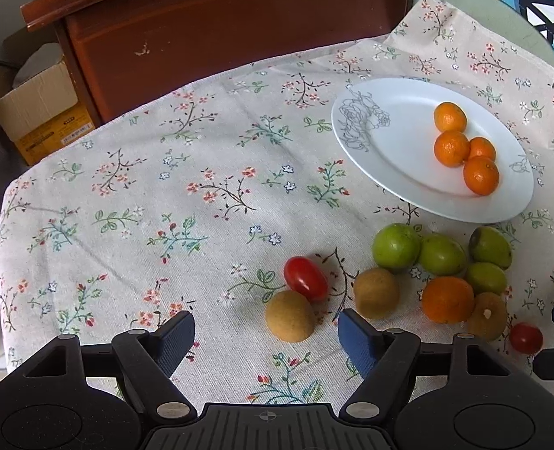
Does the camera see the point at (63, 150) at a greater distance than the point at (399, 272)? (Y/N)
Y

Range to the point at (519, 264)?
197 mm

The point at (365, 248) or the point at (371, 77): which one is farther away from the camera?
The point at (371, 77)

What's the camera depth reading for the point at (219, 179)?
252 mm

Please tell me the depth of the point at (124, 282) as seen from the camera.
199 mm

